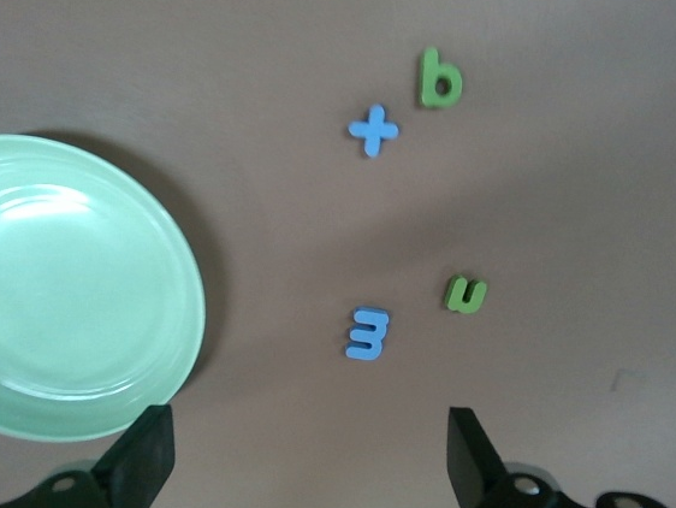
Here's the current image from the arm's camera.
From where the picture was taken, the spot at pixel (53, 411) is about 32 cm away.
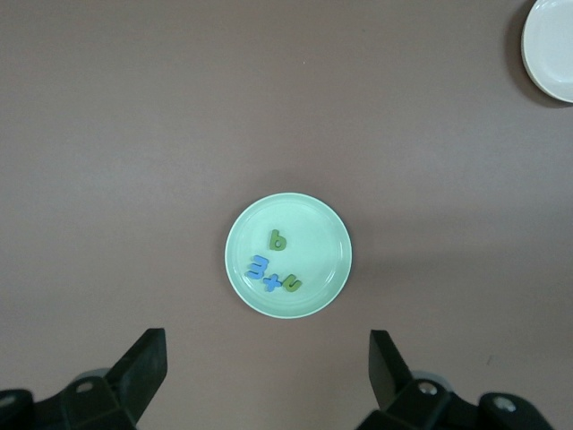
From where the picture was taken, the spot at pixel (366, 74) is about 56 cm away.
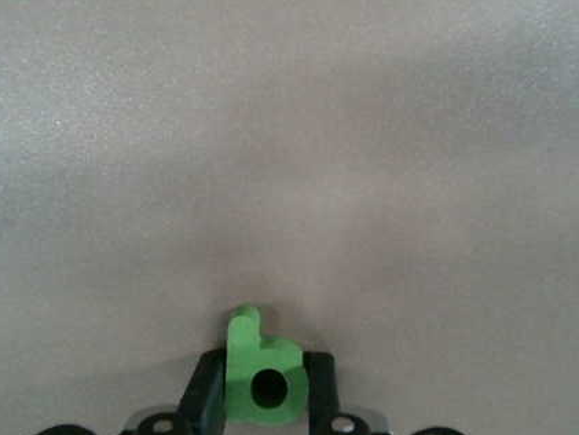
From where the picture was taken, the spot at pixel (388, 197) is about 15 cm away.
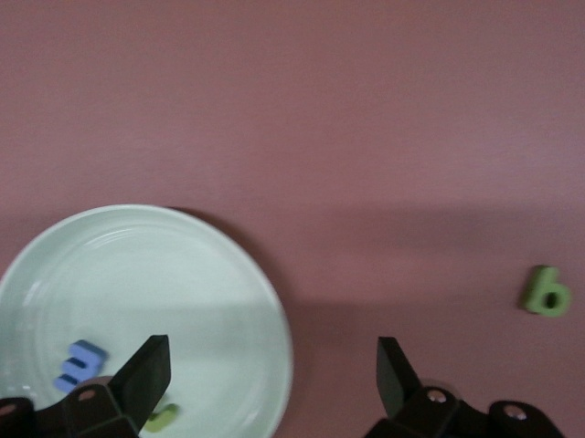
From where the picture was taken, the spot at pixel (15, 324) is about 24 cm away.
